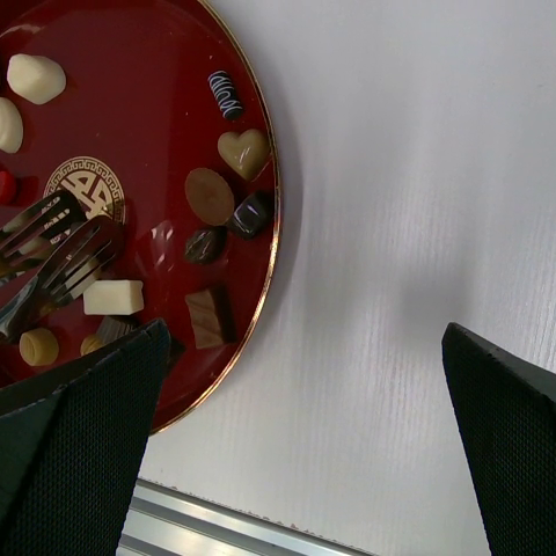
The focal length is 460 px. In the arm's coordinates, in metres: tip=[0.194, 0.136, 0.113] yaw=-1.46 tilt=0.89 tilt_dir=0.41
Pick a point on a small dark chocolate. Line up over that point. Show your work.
Small dark chocolate: pixel (255, 213)
Going straight down, the gripper lands at: (371, 303)
Gap right in the image ≈ -0.055 m
Gap up in the image ≈ 0.047 m
Image right, in the arm's axes = (cos(yaw), sin(yaw)) = (cos(-1.46), sin(-1.46)) = (0.111, -0.994)
Image up, in the arm's axes = (-sin(yaw), cos(yaw)) = (0.994, 0.111)
Move = gap right * image right + gap up * image up = -0.055 * (0.111, -0.994) + 0.047 * (0.994, 0.111) = (0.041, 0.060) m
Goal = tip + move = (0.194, 0.136) + (0.041, 0.060) = (0.235, 0.196) m
Length of the move = sqrt(0.041^2 + 0.060^2) = 0.073 m
Lined up to begin with (within 0.02 m)? 0.073 >= 0.02, so no
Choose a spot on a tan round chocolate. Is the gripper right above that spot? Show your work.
Tan round chocolate: pixel (209, 191)
Going straight down, the gripper lands at: (371, 303)
Gap right in the image ≈ -0.087 m
Gap up in the image ≈ 0.061 m
Image right, in the arm's axes = (cos(yaw), sin(yaw)) = (cos(-1.46), sin(-1.46)) = (0.111, -0.994)
Image up, in the arm's axes = (-sin(yaw), cos(yaw)) = (0.994, 0.111)
Move = gap right * image right + gap up * image up = -0.087 * (0.111, -0.994) + 0.061 * (0.994, 0.111) = (0.051, 0.093) m
Goal = tip + move = (0.194, 0.136) + (0.051, 0.093) = (0.245, 0.229) m
Length of the move = sqrt(0.051^2 + 0.093^2) = 0.106 m
Lined up (within 0.02 m)? 0.106 >= 0.02, so no
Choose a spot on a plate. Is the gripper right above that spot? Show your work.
Plate: pixel (137, 121)
Going straight down, the gripper lands at: (371, 303)
Gap right in the image ≈ -0.147 m
Gap up in the image ≈ 0.109 m
Image right, in the arm's axes = (cos(yaw), sin(yaw)) = (cos(-1.46), sin(-1.46)) = (0.111, -0.994)
Image up, in the arm's axes = (-sin(yaw), cos(yaw)) = (0.994, 0.111)
Move = gap right * image right + gap up * image up = -0.147 * (0.111, -0.994) + 0.109 * (0.994, 0.111) = (0.092, 0.158) m
Goal = tip + move = (0.194, 0.136) + (0.092, 0.158) = (0.286, 0.294) m
Length of the move = sqrt(0.092^2 + 0.158^2) = 0.183 m
Lined up (within 0.02 m)? 0.183 >= 0.02, so no
